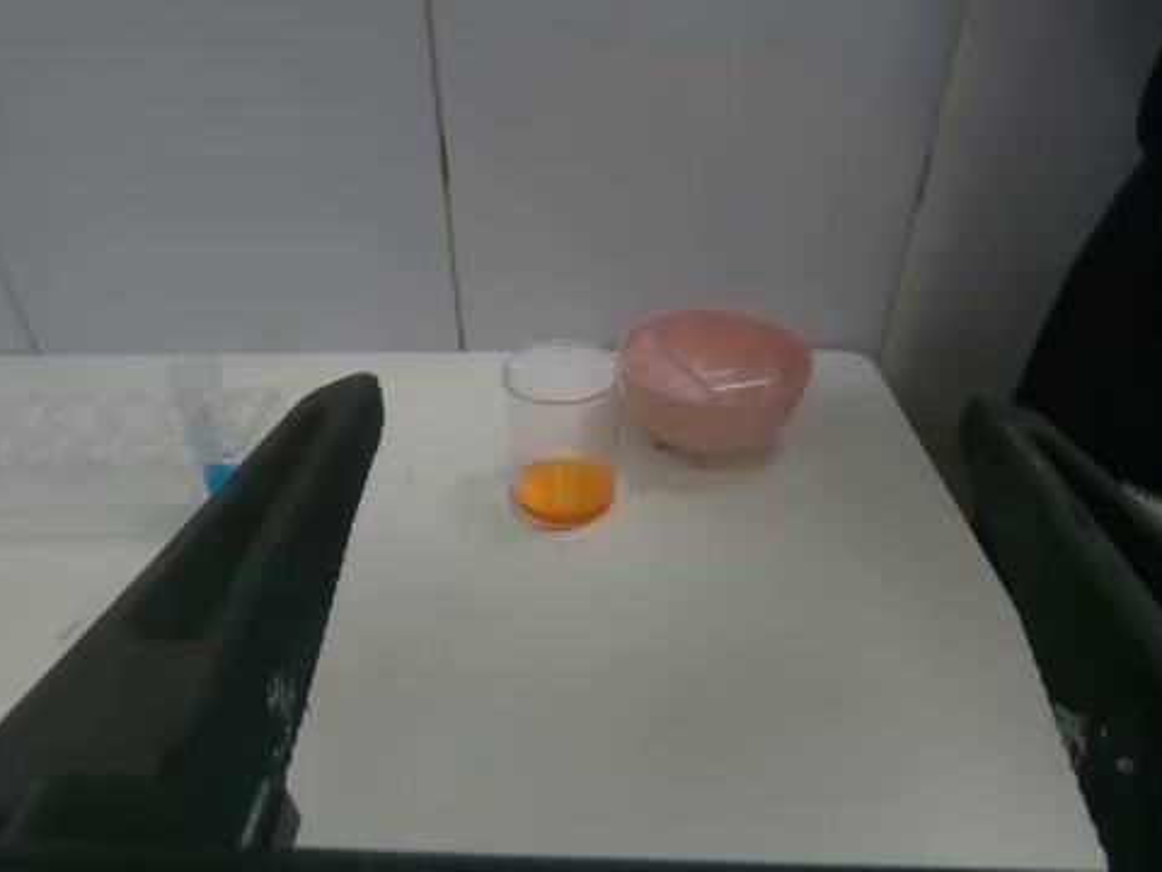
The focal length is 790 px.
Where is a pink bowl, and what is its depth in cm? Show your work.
Pixel: (715, 364)
Edge pixels: (623, 382), (804, 382)
Apparent size = 804 - 623 = 181 px
Physical size: about 14.0 cm
Depth = focal length * physical size / apparent size = 790 * 14.0 / 181 = 61.1 cm
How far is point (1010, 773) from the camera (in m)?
0.40
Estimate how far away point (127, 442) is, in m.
0.60
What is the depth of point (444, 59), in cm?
59.5
